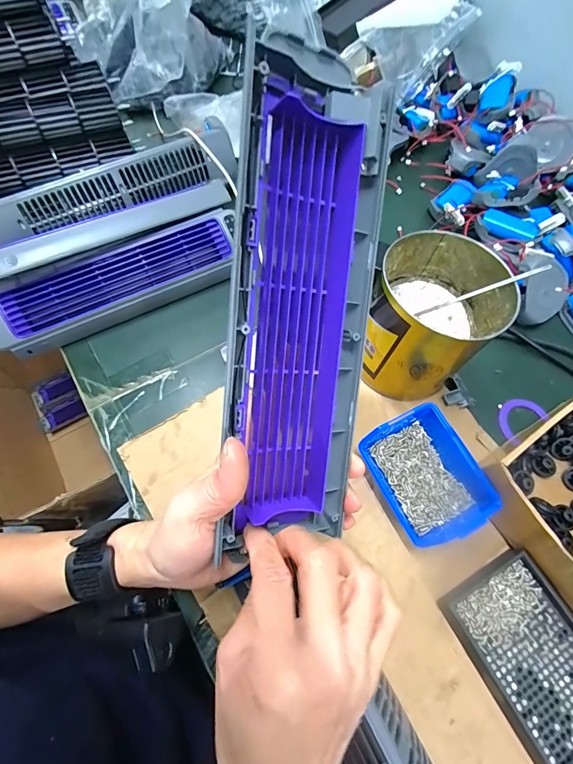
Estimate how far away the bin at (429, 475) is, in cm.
34.6
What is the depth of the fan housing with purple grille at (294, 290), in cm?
20.6
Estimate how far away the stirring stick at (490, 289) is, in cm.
34.1
